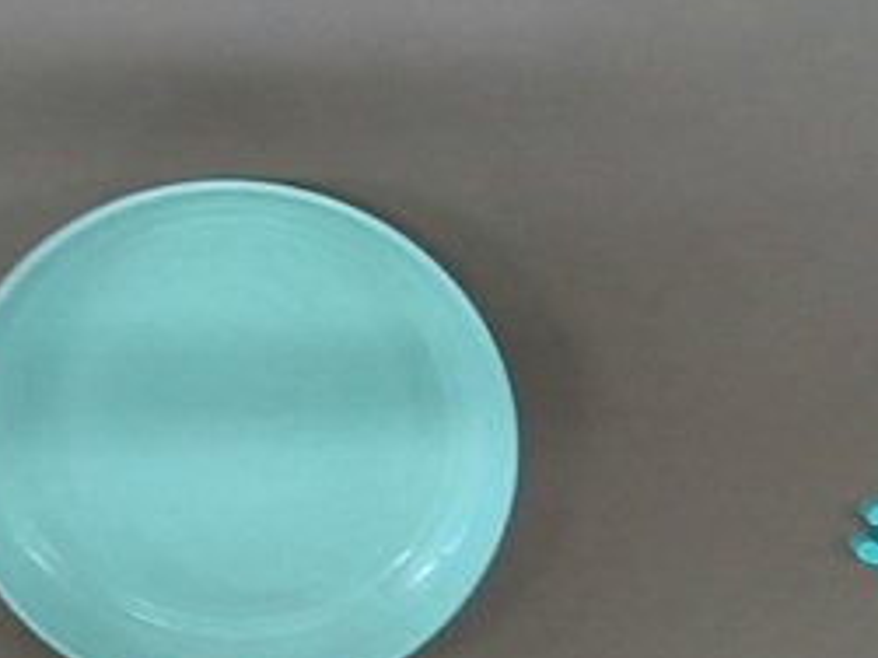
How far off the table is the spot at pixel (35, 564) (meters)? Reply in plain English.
The spot at pixel (35, 564) is 0.017m above the table.
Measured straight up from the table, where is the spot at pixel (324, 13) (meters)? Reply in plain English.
Measured up from the table, the spot at pixel (324, 13) is at 0.000m.
